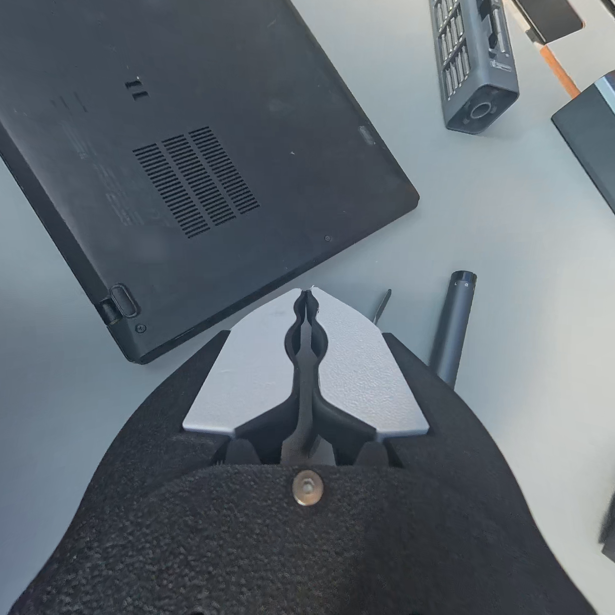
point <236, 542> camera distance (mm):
43
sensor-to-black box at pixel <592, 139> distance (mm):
243
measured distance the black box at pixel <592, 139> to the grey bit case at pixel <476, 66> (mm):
152
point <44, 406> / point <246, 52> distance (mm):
238
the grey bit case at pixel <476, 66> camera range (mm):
194
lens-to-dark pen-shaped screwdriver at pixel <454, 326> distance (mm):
174
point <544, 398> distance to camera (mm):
195
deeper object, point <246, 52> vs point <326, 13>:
point <326, 13>
